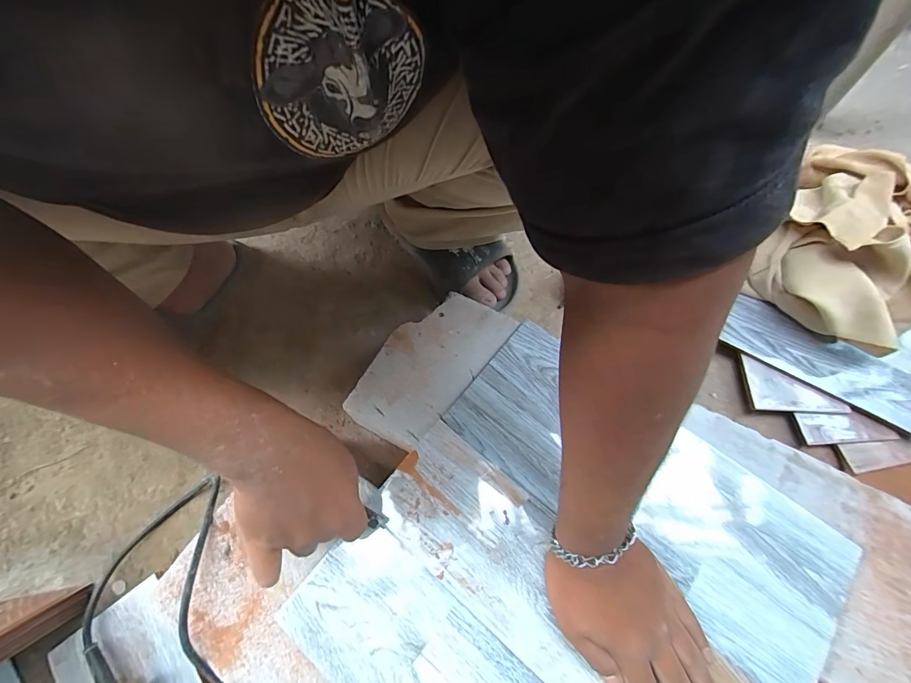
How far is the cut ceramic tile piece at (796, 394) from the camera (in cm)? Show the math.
Opposite edges: (738, 357), (851, 412)
Physical size ≈ 16.1 cm
Size in the image = sqrt((851 - 738)^2 + (412 - 357)^2) = 126 px
Focal length ≈ 400 px
Distance = focal length * physical size / size in the image = 400 * 16.1 / 126 = 51.1 cm
